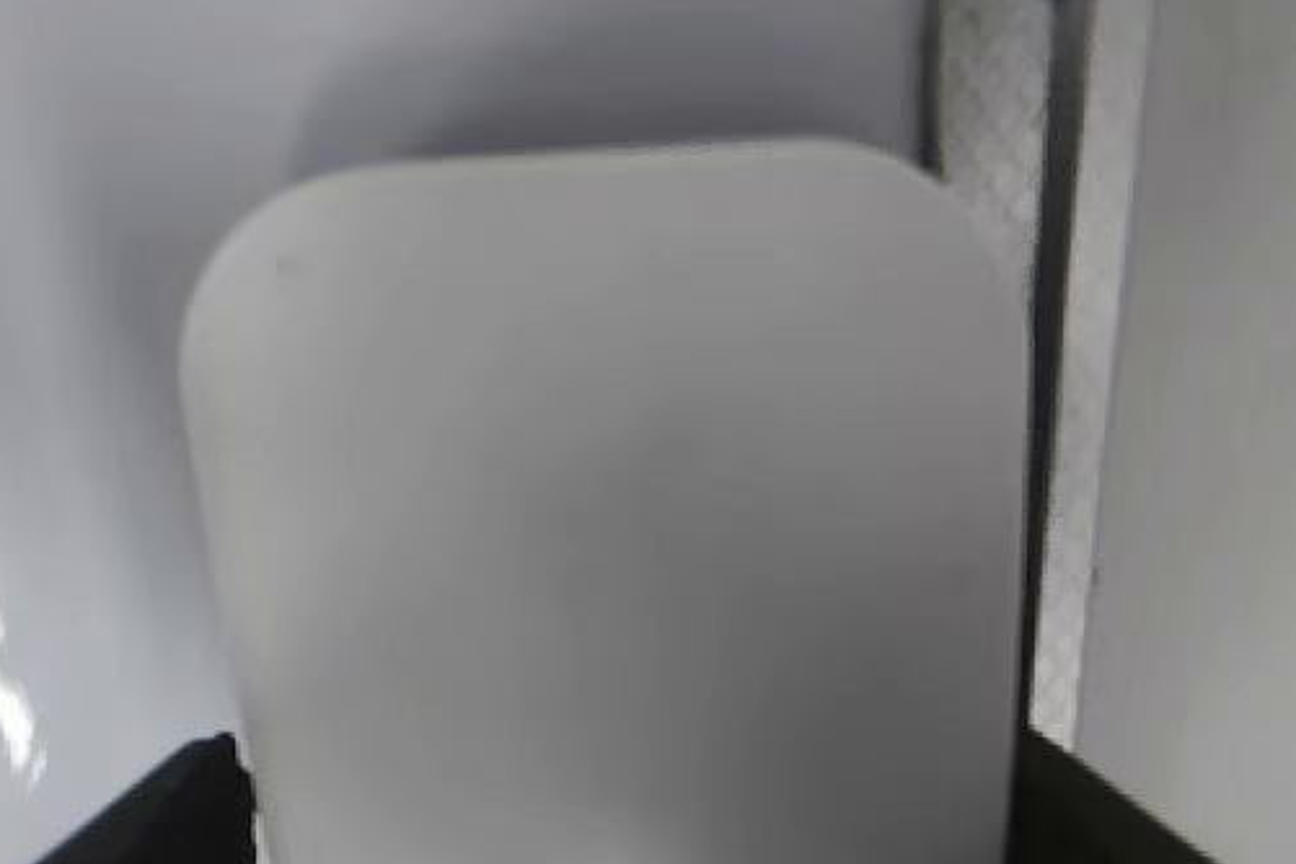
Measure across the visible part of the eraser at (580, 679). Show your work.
True size: about 6.0 cm
Endpoints: (236, 679), (1015, 679)
Size in the image = 1015 - 236 = 779 px
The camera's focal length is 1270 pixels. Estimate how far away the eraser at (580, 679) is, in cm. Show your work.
Depth = focal length * true size / size in the image = 1270 * 6.0 / 779 = 9.8 cm
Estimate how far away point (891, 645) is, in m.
0.096
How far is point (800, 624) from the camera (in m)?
0.095
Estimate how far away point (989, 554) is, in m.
0.094
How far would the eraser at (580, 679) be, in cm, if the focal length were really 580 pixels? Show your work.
Depth = focal length * true size / size in the image = 580 * 6.0 / 779 = 4.5 cm
